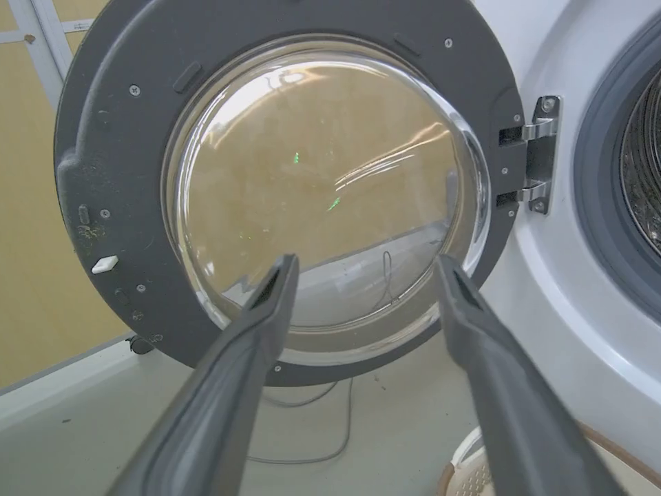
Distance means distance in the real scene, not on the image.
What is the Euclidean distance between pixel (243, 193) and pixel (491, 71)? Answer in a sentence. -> The segment joining pixel (243, 193) and pixel (491, 71) has a length of 264 mm.
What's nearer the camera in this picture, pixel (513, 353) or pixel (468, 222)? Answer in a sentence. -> Measured from the camera, the closer of pixel (513, 353) and pixel (468, 222) is pixel (513, 353).
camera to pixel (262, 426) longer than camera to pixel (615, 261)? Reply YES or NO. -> YES.
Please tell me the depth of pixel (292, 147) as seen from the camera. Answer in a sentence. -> The distance between the lens and pixel (292, 147) is 294 mm.
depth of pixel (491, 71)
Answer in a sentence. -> The range from the camera to pixel (491, 71) is 312 mm.
